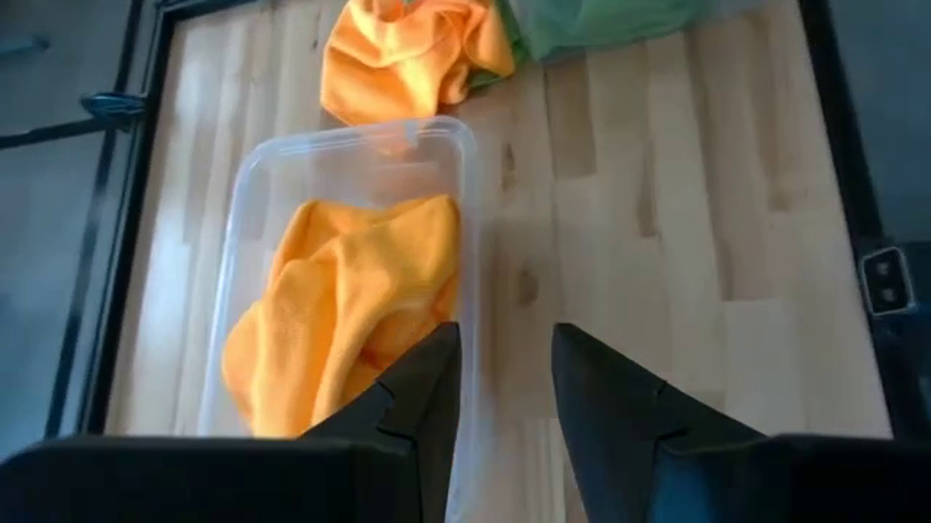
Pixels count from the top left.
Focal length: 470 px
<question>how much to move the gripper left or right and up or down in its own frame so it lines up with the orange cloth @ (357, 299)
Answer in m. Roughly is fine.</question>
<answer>left: 0.07 meters, down: 0.06 meters</answer>
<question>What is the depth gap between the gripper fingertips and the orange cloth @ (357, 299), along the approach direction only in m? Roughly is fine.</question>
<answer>0.15 meters</answer>
